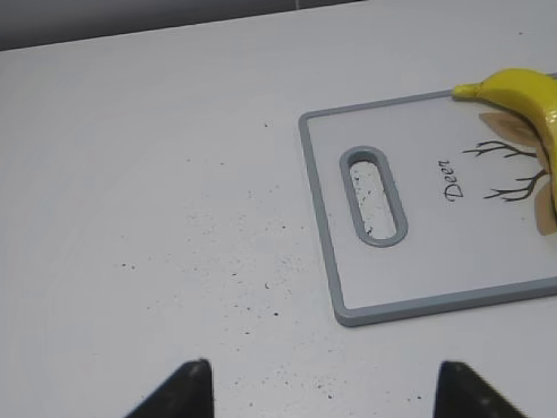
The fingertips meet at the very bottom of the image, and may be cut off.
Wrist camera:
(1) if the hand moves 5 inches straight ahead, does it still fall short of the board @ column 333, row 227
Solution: yep
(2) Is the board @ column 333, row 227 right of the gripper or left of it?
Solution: right
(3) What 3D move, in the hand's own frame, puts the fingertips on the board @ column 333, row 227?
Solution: right by 0.4 inches; down by 2.1 inches; forward by 11.7 inches
